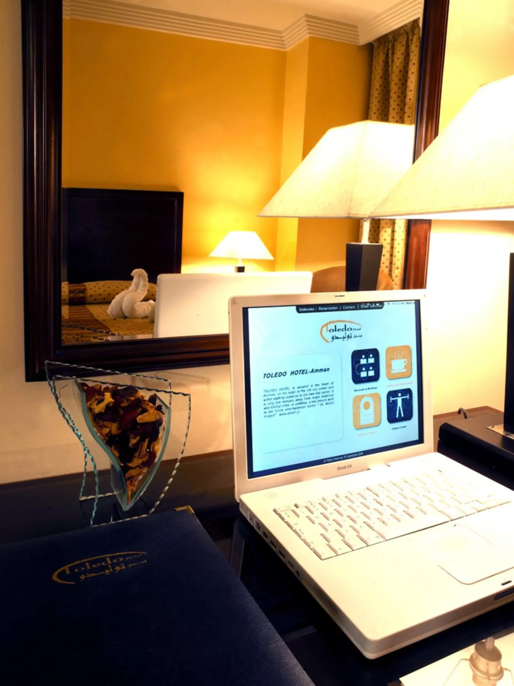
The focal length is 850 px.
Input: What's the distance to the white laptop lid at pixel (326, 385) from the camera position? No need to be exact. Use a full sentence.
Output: The distance between the camera and the white laptop lid at pixel (326, 385) comes out to 1.14 meters.
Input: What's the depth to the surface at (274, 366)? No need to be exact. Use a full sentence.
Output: The camera sees the surface at (274, 366) at a depth of 1.10 meters.
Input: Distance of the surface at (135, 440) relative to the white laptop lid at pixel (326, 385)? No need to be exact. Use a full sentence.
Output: As the crow flies, the white laptop lid at pixel (326, 385) to the surface at (135, 440) is 0.27 meters.
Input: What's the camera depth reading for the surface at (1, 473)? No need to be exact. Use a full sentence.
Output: The distance between the camera and the surface at (1, 473) comes out to 1.15 meters.
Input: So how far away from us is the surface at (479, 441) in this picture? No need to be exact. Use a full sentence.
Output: The distance between the lens and the surface at (479, 441) is 1.30 meters.
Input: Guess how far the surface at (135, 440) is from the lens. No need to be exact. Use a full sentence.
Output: The z-distance from the camera to the surface at (135, 440) is 1.06 meters.
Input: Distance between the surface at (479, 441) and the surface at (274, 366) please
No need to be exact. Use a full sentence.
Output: As the crow flies, the surface at (479, 441) to the surface at (274, 366) is 0.40 meters.
